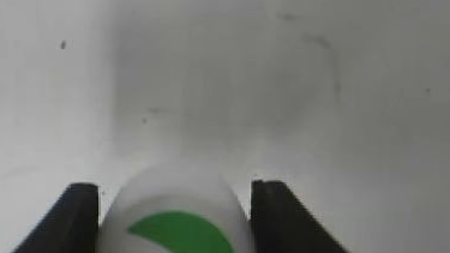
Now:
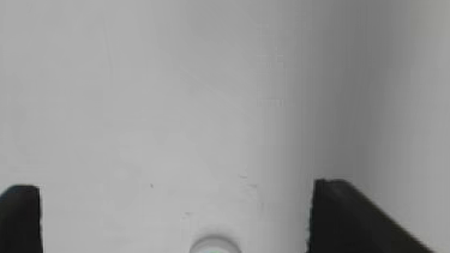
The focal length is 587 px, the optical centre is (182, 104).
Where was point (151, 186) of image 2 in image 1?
[53, 45]
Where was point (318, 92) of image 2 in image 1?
out of view
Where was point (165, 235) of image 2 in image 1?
[94, 161]
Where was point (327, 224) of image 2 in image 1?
on the gripper
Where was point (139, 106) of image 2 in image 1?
out of view
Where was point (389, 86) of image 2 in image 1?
out of view
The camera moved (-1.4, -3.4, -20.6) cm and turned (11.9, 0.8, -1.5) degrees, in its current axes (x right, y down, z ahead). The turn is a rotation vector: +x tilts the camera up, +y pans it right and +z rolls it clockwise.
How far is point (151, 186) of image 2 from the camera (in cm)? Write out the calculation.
Same point in image 1: (53, 45)
Lens distortion: small
Corrected for the turn = (53, 45) rotated by (-11.9, -0.8, 1.5) degrees = (44, 164)
Disparity in x = 44 - 151 = -107 px
Pixels from centre = 44 - 182 = -138 px
Depth = (focal length * move right - pixels from centre * move ahead) / disparity = (587 * (-1.4) - (-138) * (-20.6)) / (-107) = (-821.8 - 2842.8) / (-107) = -3664.6 / (-107) = 34.2 cm
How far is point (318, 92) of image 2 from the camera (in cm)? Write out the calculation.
Same point in image 1: out of view, so can't triangulate
Depth ~ 32.8 cm
